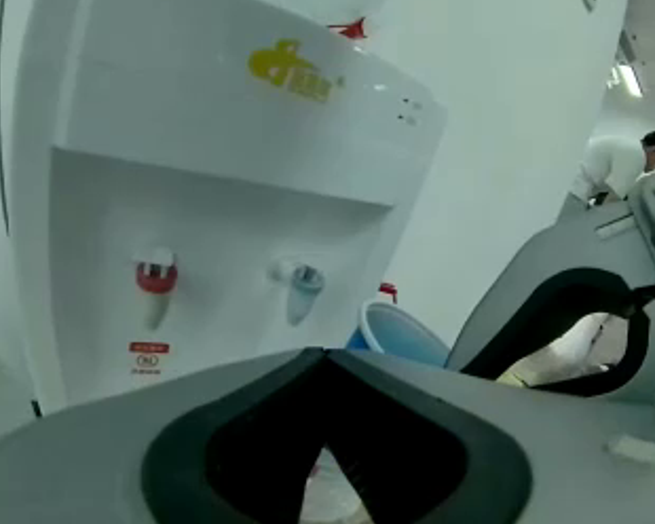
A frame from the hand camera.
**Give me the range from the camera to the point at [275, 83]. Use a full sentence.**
The z-distance from the camera to the point at [275, 83] is 15.9 centimetres.

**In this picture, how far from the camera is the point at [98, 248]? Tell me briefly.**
The depth of the point at [98, 248] is 17.8 centimetres.

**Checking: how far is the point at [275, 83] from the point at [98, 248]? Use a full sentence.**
Going straight from the point at [275, 83] to the point at [98, 248] covers 15.3 centimetres.

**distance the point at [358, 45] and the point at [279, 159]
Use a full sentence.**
The direct distance between the point at [358, 45] and the point at [279, 159] works out to 8.8 centimetres.

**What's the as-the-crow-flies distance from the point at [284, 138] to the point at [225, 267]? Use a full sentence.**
The vector from the point at [284, 138] to the point at [225, 267] has a length of 12.1 centimetres.

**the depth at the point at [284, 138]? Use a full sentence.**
The camera sees the point at [284, 138] at a depth of 18.0 centimetres.

